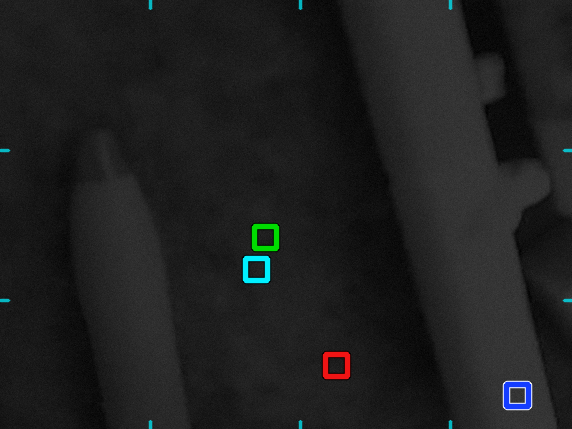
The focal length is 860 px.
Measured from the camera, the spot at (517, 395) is 0.117 m away.
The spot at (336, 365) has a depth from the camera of 0.123 m.
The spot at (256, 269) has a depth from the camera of 0.118 m.
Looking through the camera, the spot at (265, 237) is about 0.117 m away.
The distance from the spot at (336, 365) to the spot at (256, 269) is 0.019 m.
